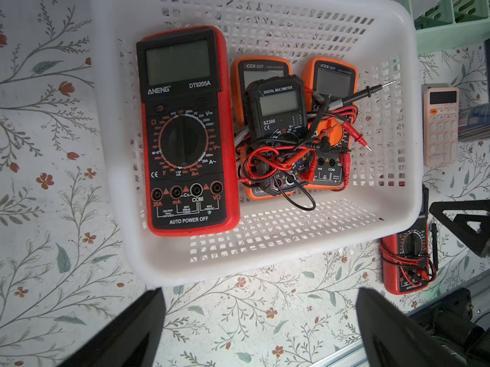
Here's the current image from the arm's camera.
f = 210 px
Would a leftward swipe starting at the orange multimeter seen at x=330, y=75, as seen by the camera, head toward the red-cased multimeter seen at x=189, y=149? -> Yes.
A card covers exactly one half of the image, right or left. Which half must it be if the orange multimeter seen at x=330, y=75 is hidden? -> Right.
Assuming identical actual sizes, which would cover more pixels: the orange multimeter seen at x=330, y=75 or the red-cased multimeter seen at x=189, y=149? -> The red-cased multimeter.
